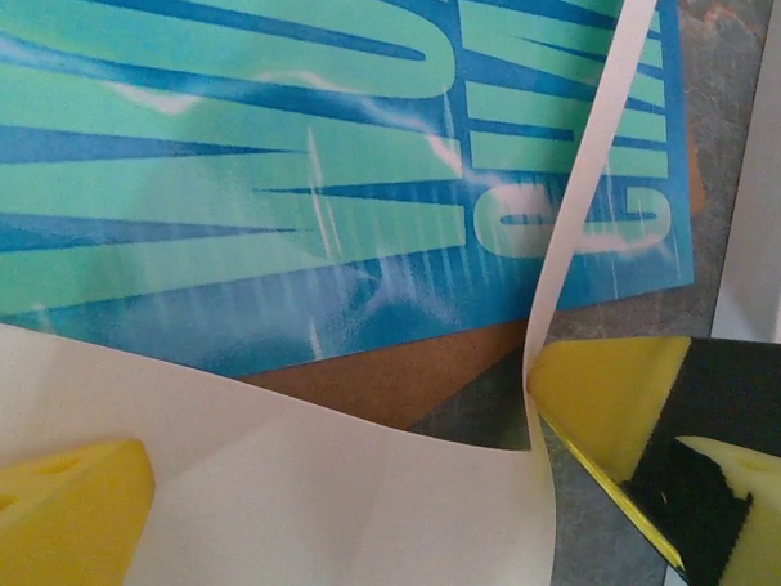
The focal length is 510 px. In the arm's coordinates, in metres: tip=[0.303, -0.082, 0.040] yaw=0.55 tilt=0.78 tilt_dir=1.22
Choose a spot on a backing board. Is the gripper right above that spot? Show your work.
Backing board: pixel (400, 374)
Going straight down, the gripper lands at: (338, 430)
Error right in the image ≈ 0.019 m
Error up in the image ≈ 0.010 m
Image right, in the arm's axes = (cos(yaw), sin(yaw)) = (cos(0.55), sin(0.55)) = (0.853, 0.523)
Image up, in the arm's axes = (-sin(yaw), cos(yaw)) = (-0.523, 0.853)
Move = error right × image right + error up × image up = 0.019 × (0.853, 0.523) + 0.010 × (-0.523, 0.853) = (0.011, 0.018) m
Target = tip + move = (0.303, -0.082) + (0.011, 0.018) = (0.314, -0.064) m
Distance to move = √(0.011² + 0.018²) = 0.021 m
Lined up (within 0.02 m)? 0.021 ≥ 0.02, so no
